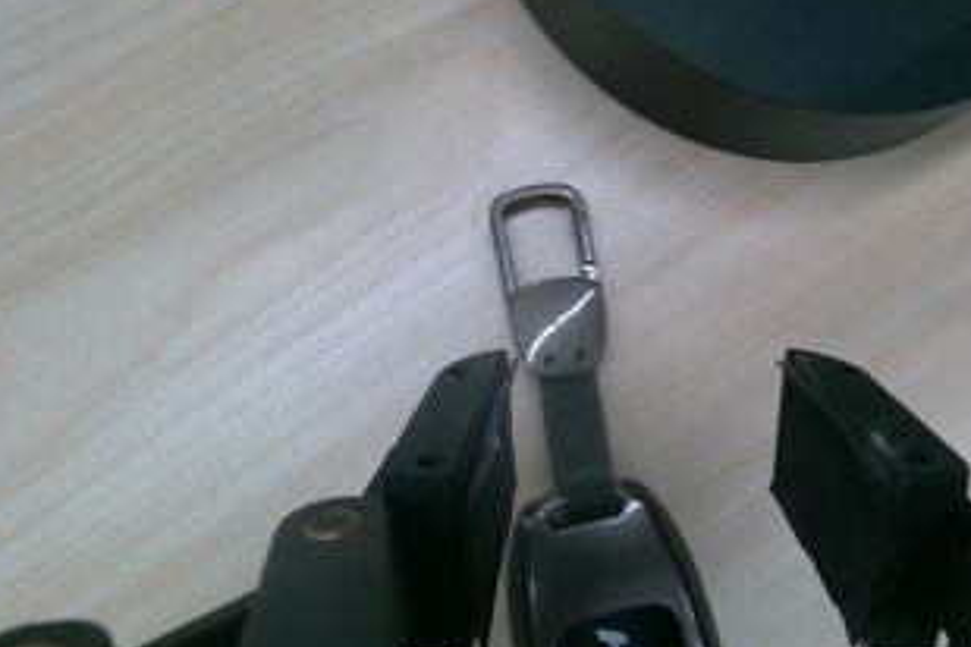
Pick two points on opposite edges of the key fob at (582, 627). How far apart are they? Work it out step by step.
Physical size ≈ 3.8 cm
Opposite edges: (515, 641), (706, 603)
Size in the image = √((706 − 515)² + (641 − 603)²) = 195 px
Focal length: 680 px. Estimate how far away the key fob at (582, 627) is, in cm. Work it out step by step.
Depth = focal length × physical size / size in the image = 680 × 3.8 / 195 = 13.3 cm
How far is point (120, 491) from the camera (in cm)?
14.0
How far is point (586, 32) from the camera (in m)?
0.140
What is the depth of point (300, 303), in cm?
14.6
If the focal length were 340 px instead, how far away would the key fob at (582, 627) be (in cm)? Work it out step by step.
Depth = focal length × physical size / size in the image = 340 × 3.8 / 195 = 6.6 cm
